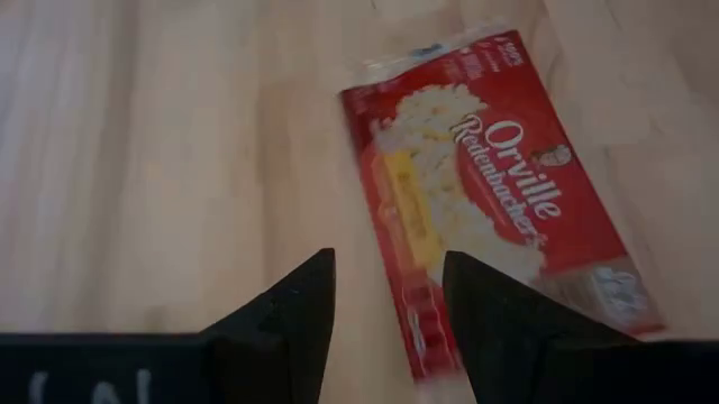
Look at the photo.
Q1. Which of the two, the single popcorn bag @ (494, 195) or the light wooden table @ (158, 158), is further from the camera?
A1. That's the light wooden table.

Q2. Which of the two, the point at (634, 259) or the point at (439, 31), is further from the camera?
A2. That's the point at (439, 31).

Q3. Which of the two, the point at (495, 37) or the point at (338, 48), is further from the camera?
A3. That's the point at (338, 48).

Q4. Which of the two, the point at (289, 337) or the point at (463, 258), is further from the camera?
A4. That's the point at (463, 258).

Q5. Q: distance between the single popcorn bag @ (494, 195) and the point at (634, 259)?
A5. I'd say 2.7 inches.

